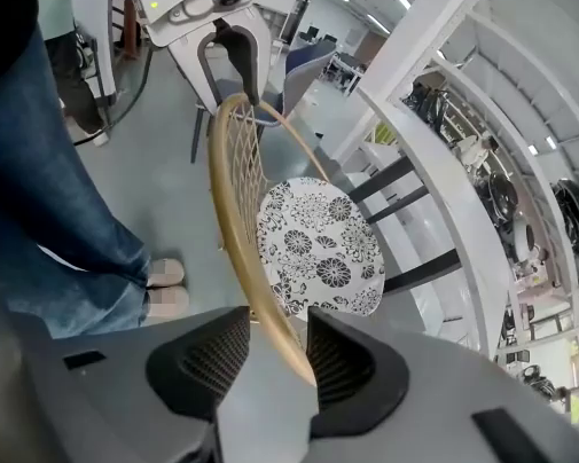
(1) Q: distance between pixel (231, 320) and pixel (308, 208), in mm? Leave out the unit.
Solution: 452
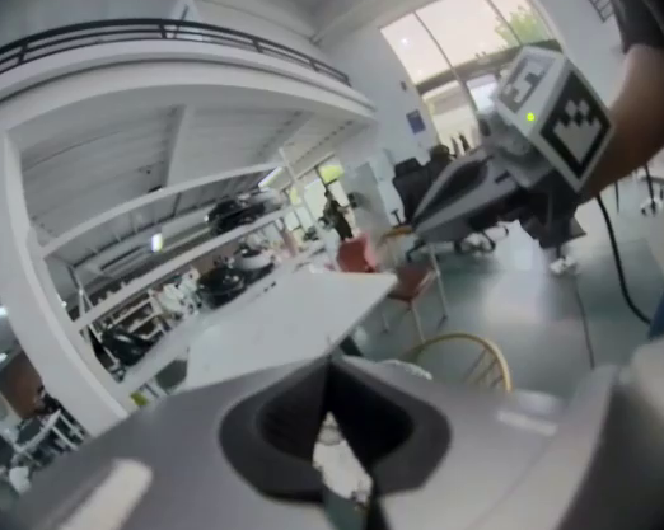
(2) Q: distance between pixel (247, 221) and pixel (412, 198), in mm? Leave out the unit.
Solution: 1947
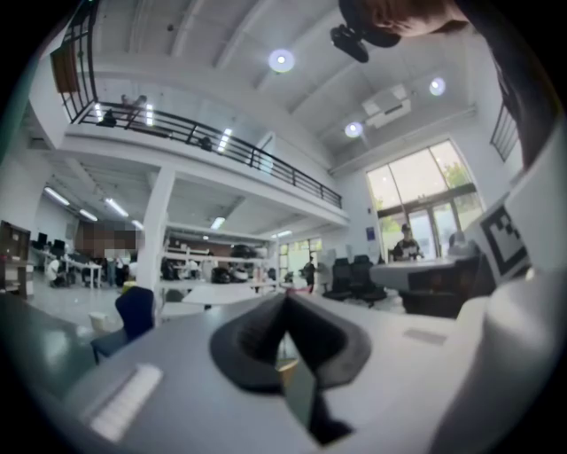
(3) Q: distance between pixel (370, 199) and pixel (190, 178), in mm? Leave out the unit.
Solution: 4742
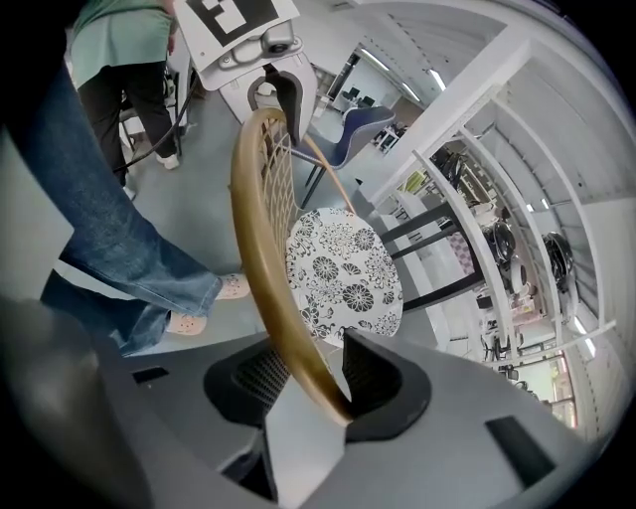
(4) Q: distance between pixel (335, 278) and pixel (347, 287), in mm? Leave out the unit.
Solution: 42
